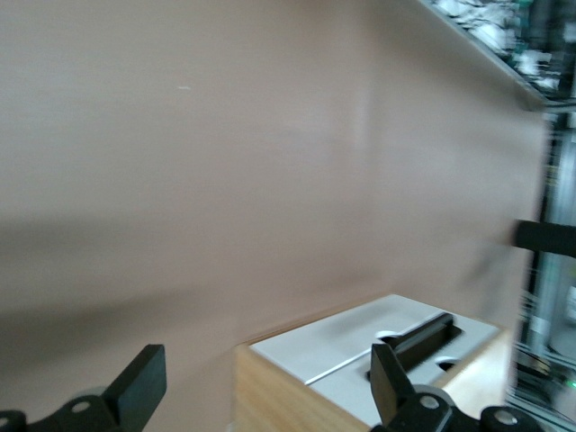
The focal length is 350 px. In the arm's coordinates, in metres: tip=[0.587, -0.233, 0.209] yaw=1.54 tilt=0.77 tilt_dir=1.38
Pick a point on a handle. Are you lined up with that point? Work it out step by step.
Handle: at (421, 335)
Going straight down, the gripper lands at: (118, 257)
Error right in the image ≈ 0.289 m
Error up in the image ≈ -0.134 m
Image right, in the arm's axes = (cos(yaw), sin(yaw)) = (cos(1.54), sin(1.54)) = (0.031, 1.000)
Image up, in the arm's axes = (-sin(yaw), cos(yaw)) = (-1.000, 0.031)
Move = error right · image right + error up · image up = 0.289 · (0.031, 1.000) + (-0.134) · (-1.000, 0.031) = (0.143, 0.285) m
Target = tip + move = (0.587, -0.233) + (0.143, 0.285) = (0.730, 0.052) m
Distance to move = √(0.143² + 0.285²) = 0.319 m
Lined up (within 0.02 m)? 0.319 ≥ 0.02, so no
